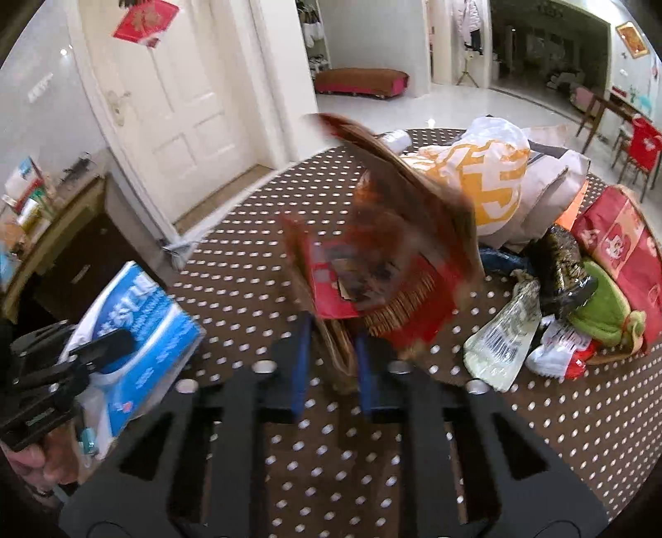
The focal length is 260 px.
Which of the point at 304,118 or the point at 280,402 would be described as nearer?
the point at 280,402

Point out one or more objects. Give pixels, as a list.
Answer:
- red package (621,248)
- clear wrapper (504,339)
- dark cabinet (70,252)

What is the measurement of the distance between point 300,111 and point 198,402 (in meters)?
1.825

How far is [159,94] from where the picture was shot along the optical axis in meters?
1.044

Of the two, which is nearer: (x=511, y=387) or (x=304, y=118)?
(x=511, y=387)

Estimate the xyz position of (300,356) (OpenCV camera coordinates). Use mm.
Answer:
(-12, 36, 90)

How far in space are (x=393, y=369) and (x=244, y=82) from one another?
1766mm

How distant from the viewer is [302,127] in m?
1.639

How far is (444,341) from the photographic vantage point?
7.38 inches

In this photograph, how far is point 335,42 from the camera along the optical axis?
105.31 inches

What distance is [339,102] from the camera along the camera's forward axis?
2832 mm

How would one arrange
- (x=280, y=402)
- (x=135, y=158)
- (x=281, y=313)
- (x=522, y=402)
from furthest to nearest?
(x=135, y=158) → (x=281, y=313) → (x=522, y=402) → (x=280, y=402)

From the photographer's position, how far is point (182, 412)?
0.182ft

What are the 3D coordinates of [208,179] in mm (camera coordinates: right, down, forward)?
(-905, -585, 1661)

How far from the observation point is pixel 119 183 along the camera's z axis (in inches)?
40.41

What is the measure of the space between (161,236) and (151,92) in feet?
3.124

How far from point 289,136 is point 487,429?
1.856m

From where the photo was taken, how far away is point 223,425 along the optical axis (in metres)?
0.053
